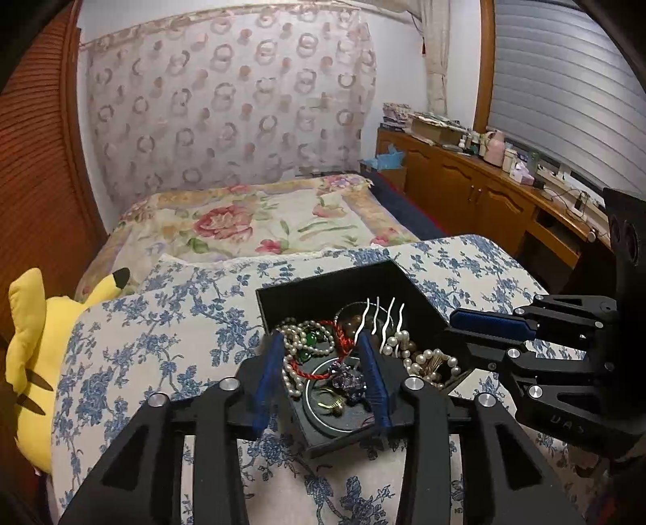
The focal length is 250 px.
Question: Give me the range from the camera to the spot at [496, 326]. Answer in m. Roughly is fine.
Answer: Approximately 0.12m

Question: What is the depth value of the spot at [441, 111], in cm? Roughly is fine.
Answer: Approximately 155cm

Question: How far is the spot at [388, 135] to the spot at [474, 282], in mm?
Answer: Approximately 1977mm

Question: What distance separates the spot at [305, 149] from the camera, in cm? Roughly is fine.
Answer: Approximately 186cm

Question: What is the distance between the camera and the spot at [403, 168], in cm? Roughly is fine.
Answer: Approximately 170cm

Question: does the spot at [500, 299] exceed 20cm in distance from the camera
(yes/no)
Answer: Yes

